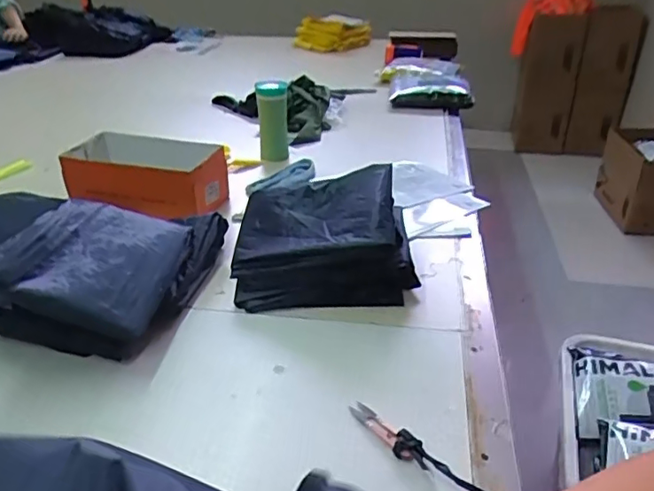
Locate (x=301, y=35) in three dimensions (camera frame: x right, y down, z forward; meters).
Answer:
(-0.105, -0.868, 2.312)

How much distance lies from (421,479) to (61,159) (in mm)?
919

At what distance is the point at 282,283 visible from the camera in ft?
2.848

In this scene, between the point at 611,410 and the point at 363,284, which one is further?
the point at 611,410

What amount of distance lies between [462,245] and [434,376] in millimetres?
424

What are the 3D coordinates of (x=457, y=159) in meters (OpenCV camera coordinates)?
(0.390, -0.258, 1.666)

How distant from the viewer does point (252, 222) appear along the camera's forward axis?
93.7cm

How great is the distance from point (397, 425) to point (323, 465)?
3.88 inches

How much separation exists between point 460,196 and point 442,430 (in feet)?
2.647

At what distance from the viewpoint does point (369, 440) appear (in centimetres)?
64.4

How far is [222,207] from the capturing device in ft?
3.962

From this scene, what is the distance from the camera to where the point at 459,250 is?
1.096 meters

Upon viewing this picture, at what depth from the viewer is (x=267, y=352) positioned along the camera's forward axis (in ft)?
2.526

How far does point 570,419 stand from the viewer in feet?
4.474

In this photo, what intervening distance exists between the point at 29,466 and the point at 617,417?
135.8cm

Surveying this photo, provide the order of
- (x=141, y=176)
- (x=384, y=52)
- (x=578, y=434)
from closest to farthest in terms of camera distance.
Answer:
(x=141, y=176) → (x=578, y=434) → (x=384, y=52)

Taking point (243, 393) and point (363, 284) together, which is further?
point (363, 284)

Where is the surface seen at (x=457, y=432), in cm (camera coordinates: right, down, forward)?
(15.3, 21.8, 65.1)

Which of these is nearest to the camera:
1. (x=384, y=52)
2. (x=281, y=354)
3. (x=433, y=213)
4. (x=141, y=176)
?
(x=281, y=354)

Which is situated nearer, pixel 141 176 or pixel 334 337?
pixel 334 337

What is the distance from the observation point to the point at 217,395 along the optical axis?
0.700 metres

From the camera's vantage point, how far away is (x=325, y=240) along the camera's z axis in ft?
2.811

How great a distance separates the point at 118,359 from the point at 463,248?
0.669m
